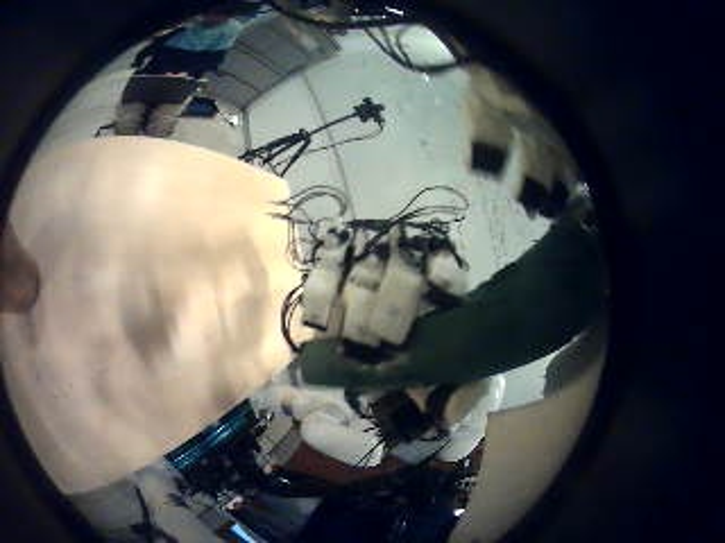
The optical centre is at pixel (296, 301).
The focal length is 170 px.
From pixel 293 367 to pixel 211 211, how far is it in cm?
146.6

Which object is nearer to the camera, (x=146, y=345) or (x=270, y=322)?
(x=146, y=345)

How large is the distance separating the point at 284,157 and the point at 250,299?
4.308ft

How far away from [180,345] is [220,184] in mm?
464

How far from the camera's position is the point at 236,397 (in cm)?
42.6

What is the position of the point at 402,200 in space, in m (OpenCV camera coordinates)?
(0.609, -0.603, 0.815)

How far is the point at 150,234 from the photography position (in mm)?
272

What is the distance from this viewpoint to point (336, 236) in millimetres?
124

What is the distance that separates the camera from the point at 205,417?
336 millimetres

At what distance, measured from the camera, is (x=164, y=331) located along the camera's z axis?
295 mm

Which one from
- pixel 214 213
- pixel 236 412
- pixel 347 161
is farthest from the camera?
pixel 347 161

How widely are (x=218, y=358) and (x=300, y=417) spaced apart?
0.913 ft

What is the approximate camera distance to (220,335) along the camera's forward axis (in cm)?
41.2

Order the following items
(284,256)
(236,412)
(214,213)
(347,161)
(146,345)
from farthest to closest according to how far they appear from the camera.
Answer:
1. (347,161)
2. (284,256)
3. (236,412)
4. (214,213)
5. (146,345)

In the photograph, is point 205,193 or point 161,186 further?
point 205,193

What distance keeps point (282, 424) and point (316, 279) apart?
6.630 ft

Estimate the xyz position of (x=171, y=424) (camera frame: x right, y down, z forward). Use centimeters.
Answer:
(-28.8, 27.6, 26.2)

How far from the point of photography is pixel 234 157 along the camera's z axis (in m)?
1.203

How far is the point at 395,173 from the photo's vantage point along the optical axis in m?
0.780

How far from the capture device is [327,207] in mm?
1070

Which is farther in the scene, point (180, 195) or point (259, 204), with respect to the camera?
point (259, 204)

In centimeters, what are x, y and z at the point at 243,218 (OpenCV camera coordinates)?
(-18.0, -26.7, 49.5)

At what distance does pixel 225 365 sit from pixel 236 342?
0.230 feet
